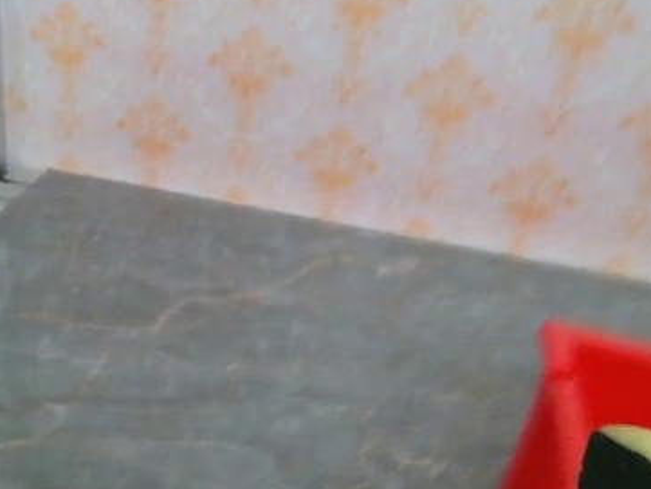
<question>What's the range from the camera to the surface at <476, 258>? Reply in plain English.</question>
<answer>Estimated at 51.2 cm.</answer>
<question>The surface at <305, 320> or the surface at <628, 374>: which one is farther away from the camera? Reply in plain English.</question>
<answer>That would be the surface at <305, 320>.</answer>
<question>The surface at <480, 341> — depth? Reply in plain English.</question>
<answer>42.9 cm, roughly.</answer>
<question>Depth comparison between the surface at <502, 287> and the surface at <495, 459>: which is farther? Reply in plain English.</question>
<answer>I'd go with the surface at <502, 287>.</answer>
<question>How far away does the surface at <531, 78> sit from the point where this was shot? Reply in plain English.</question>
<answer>It's roughly 49.4 cm from the lens.</answer>
